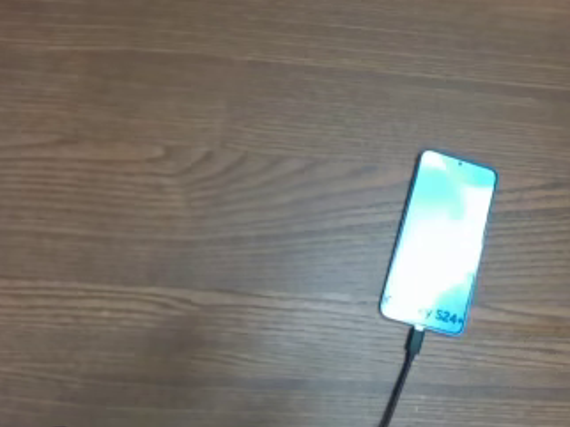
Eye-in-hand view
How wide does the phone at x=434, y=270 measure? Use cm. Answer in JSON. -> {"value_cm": 7.5}
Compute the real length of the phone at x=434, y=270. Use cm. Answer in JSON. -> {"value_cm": 15.9}
